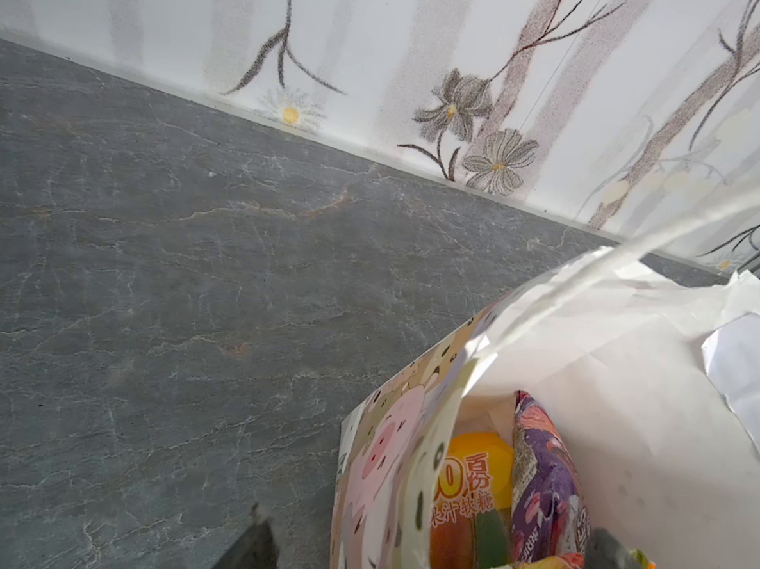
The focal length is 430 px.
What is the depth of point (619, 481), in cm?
27.9
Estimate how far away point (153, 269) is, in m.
0.350
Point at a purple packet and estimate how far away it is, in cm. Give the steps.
Position in the image: (543, 486)
Edge pixels: (513, 477), (578, 478)
Apparent size = sqrt((578 - 513)**2 + (478 - 477)**2) = 65 px
Real size ~ 3.7 cm
Depth = focal length * real size / apparent size = 430 * 3.7 / 65 = 24.5 cm
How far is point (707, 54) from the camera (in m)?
0.528
